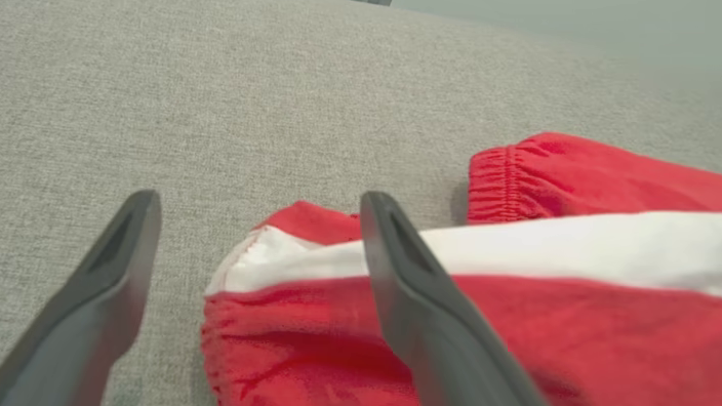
1. Work out which of pixel (46, 350) and pixel (191, 189) is closer to the camera.
That's pixel (46, 350).
2. Work out which of pixel (160, 145) and pixel (79, 305) is closer to the camera.
That's pixel (79, 305).
3. Work out which of pixel (544, 285) and pixel (148, 152) is closer to the camera.
That's pixel (544, 285).
4. I want to know how far pixel (148, 152) is from pixel (79, 305).
approx 13.8 centimeters
5. Tell me the distance from the viewpoint to pixel (540, 349).
It's roughly 11.6 centimeters from the lens.
6. If you stretched a string from pixel (544, 285) straight to pixel (160, 145), how long would it be?
They're about 15.1 centimeters apart.
